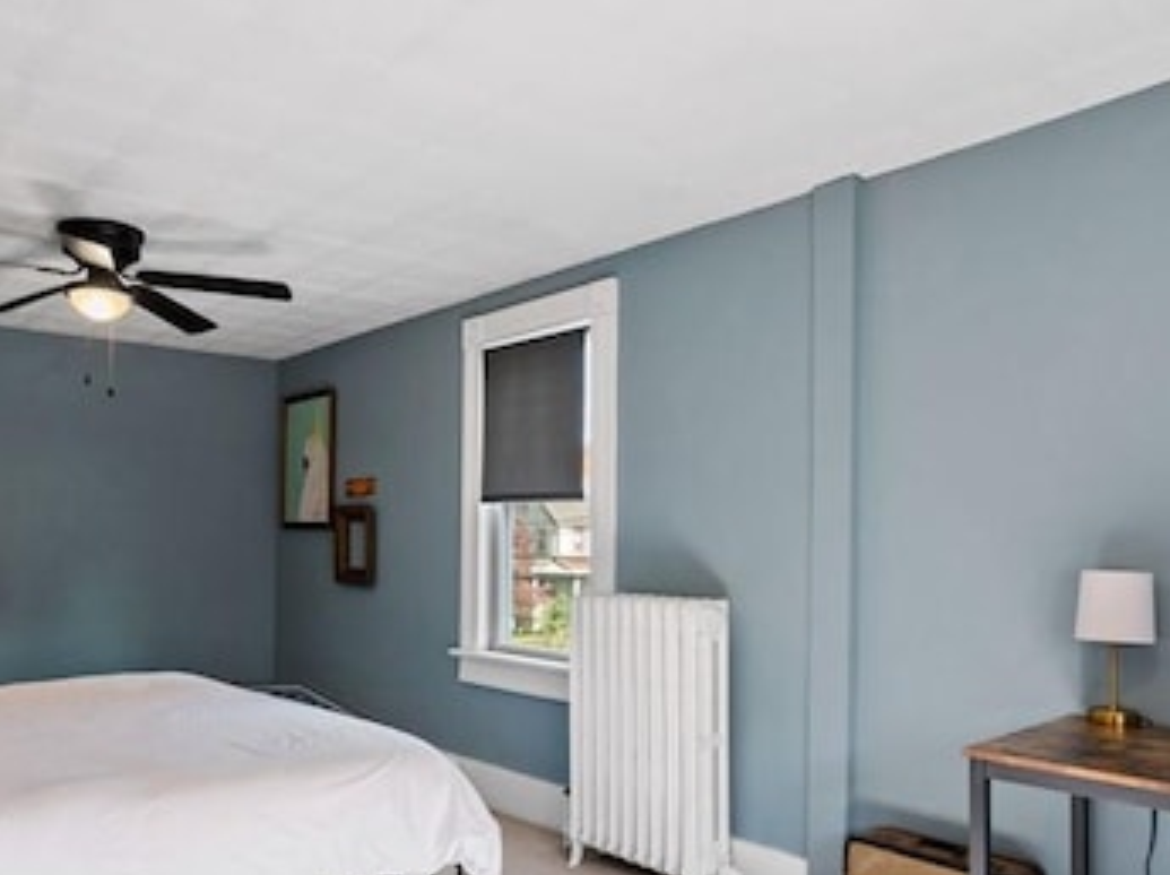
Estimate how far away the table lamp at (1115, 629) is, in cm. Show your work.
Edge pixels: (1117, 569), (1117, 732)
Physical span ~ 39.0 cm
Span in pixels = 732 - 569 = 163 px
Focal length ~ 1000 px
Distance = focal length * physical span / span in pixels = 1000 * 39.0 / 163 = 239.3 cm
